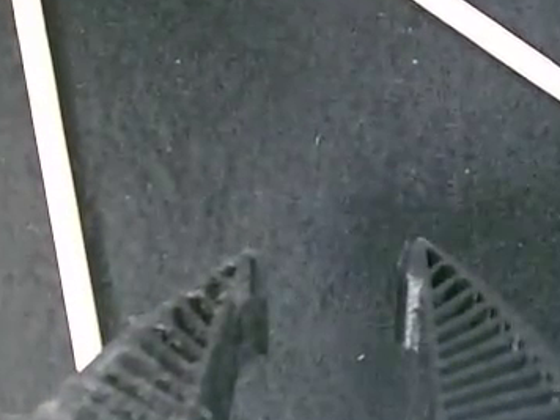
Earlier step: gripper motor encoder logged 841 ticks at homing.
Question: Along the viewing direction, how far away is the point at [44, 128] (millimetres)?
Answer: The camera is 163 mm from the point at [44, 128].

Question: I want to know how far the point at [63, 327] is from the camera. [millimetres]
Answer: Somewhere near 164 mm.

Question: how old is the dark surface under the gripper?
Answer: Can't tell its age from a photo.

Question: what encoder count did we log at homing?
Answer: It was 841 ticks.

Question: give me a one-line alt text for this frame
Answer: Wrist-camera view of two ribbed gripper fingers over a dark surface with white strips.

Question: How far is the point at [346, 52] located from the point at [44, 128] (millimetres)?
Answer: My estimate is 70 mm.

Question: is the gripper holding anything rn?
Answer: No, there's nothing between the fingers.

